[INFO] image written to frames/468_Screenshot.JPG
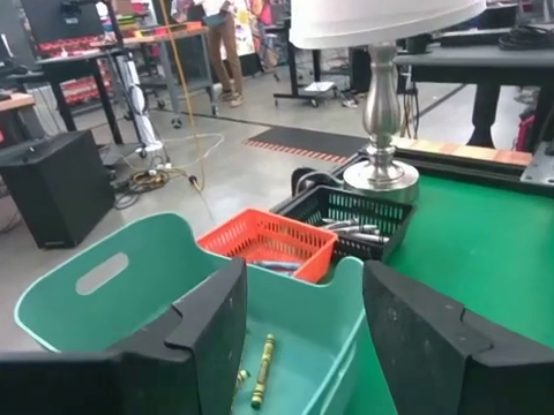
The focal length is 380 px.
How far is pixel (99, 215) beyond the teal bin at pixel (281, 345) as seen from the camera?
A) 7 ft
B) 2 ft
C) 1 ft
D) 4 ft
A

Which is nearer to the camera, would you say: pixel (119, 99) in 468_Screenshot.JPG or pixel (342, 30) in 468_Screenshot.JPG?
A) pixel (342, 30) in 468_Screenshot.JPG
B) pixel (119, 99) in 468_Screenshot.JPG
A

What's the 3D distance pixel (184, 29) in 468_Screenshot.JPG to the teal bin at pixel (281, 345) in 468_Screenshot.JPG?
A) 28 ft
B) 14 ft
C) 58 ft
B

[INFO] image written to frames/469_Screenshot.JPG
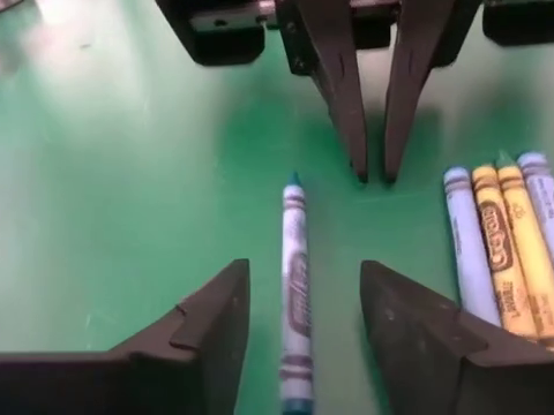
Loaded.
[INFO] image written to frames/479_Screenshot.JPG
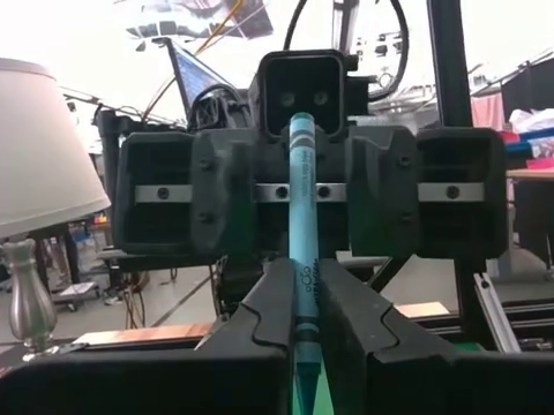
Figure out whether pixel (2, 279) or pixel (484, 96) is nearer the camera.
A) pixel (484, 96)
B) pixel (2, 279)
A

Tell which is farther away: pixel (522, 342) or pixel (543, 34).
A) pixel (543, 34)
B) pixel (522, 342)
A

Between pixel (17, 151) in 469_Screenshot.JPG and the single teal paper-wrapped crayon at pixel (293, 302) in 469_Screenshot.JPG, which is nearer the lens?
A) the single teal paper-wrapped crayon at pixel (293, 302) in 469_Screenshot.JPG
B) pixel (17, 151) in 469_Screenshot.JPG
A

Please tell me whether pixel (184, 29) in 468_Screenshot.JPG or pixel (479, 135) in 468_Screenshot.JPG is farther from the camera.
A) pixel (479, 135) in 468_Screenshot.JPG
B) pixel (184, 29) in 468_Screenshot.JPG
B

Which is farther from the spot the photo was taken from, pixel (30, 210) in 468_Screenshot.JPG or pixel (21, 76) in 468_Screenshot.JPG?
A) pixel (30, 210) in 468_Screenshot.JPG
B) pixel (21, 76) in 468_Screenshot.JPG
B

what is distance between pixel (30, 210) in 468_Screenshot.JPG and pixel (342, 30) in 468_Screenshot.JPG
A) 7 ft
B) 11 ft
A

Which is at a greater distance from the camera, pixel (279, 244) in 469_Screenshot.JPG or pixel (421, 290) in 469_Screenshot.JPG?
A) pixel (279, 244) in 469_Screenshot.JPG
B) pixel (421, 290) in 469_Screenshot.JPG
A

